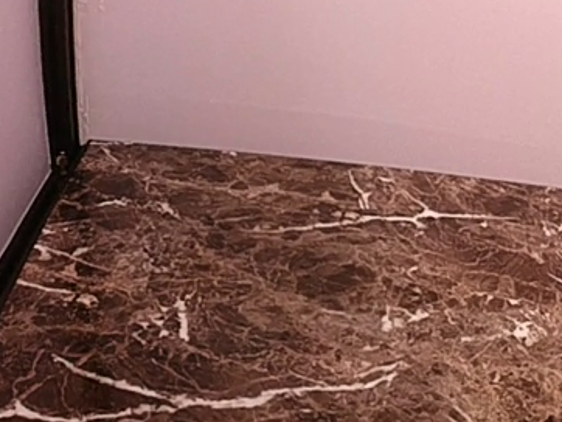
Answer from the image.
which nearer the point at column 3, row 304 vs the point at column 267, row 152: The point at column 3, row 304
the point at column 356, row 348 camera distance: 361 mm
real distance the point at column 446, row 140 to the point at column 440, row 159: 25 mm
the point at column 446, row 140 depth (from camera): 607 mm
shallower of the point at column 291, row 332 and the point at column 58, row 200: The point at column 291, row 332
